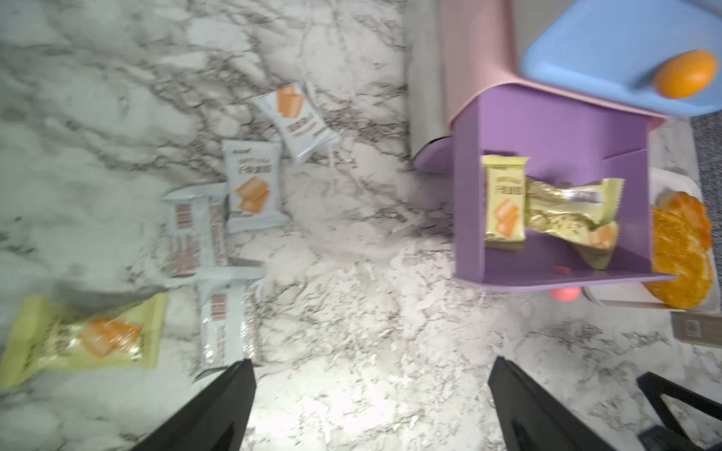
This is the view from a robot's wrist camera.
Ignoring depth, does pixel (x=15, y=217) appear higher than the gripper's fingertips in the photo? Yes
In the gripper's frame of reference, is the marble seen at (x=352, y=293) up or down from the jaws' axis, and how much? Down: 8.3 cm
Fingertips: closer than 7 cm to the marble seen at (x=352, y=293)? No
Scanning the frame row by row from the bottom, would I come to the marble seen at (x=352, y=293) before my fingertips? No
